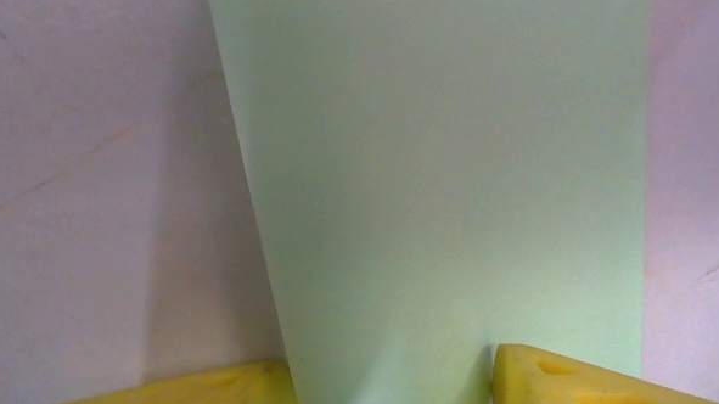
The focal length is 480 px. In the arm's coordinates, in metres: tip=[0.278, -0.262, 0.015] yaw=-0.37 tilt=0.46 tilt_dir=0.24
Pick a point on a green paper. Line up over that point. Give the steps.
Green paper: pixel (434, 61)
Spot straight below the gripper: (374, 369)
Gap right in the image ≈ 0.010 m
Gap up in the image ≈ 0.058 m
Image right, in the arm's axes = (cos(yaw), sin(yaw)) = (cos(-0.37), sin(-0.37)) = (0.932, -0.362)
Image up, in the arm's axes = (-sin(yaw), cos(yaw)) = (0.362, 0.932)
Move = gap right · image right + gap up · image up = 0.010 · (0.932, -0.362) + 0.058 · (0.362, 0.932) = (0.030, 0.050) m
Target = tip + move = (0.278, -0.262) + (0.030, 0.050) = (0.308, -0.212) m
Length of the move = √(0.030² + 0.050²) = 0.058 m
Lined up before the move (within 0.02 m)? 0.058 ≥ 0.02, so no
